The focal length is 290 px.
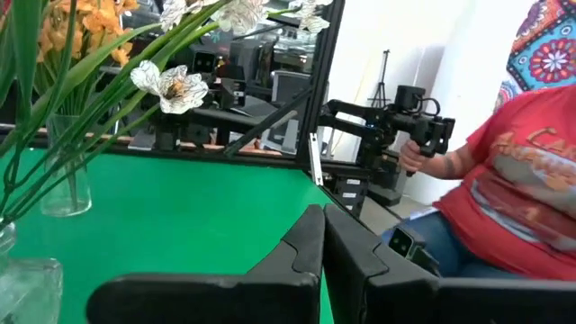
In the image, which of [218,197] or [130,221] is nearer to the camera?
[130,221]

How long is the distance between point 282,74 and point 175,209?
7.070 ft

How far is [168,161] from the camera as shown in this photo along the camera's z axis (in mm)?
688

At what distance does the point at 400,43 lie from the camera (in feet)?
10.654

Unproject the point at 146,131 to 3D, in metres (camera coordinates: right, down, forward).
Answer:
(-0.383, -0.089, 0.771)

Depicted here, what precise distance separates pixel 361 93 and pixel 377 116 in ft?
9.177

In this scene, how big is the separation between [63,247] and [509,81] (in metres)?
2.198

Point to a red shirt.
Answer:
(523, 172)

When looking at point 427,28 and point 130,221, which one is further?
point 427,28

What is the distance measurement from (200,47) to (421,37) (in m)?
3.311

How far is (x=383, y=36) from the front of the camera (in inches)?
128.18

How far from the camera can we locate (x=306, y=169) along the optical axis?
82.8cm

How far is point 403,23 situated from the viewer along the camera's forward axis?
10.428 ft

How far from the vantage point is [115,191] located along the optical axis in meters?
0.500

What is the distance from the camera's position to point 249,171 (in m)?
0.738

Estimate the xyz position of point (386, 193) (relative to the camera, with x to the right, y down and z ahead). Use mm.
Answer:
(1084, 311, 3299)

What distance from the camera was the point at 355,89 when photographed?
3473 mm

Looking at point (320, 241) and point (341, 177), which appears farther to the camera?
point (341, 177)
